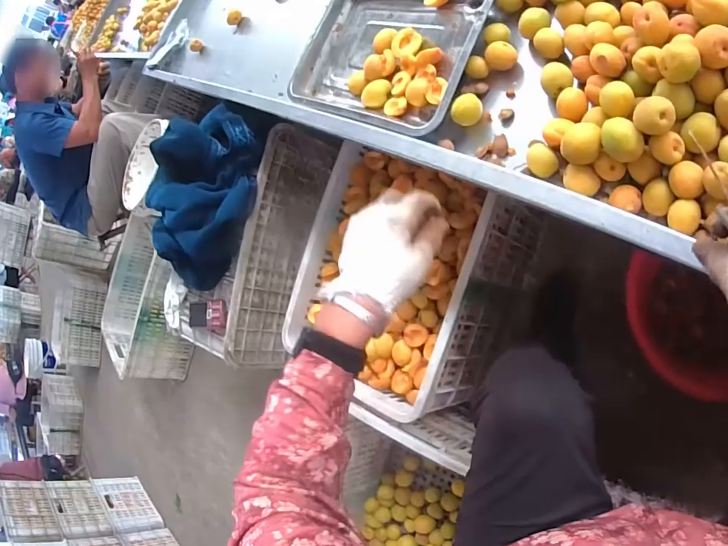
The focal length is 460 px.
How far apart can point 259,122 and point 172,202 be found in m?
0.240

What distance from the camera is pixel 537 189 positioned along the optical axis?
434 mm

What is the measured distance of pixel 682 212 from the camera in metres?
0.343

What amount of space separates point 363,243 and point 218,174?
58.2 cm

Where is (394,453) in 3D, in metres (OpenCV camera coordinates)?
(0.056, 0.406, 0.965)

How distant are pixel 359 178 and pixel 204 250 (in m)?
0.331

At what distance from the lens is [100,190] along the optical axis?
57.57 inches

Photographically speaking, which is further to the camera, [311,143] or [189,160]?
[311,143]

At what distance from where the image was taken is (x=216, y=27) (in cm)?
109.1

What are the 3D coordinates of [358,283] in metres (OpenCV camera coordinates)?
(-0.005, 0.009, 0.398)

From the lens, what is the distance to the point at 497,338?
83.1 centimetres

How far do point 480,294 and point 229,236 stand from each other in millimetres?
483

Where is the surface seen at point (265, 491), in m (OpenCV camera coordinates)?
(-0.086, 0.172, 0.326)

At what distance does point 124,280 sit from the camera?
1580mm

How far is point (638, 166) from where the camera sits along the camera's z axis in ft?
1.267

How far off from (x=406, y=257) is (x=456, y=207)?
15.57 inches

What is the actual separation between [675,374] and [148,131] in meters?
1.536

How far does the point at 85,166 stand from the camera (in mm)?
1435

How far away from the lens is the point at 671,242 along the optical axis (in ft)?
1.118
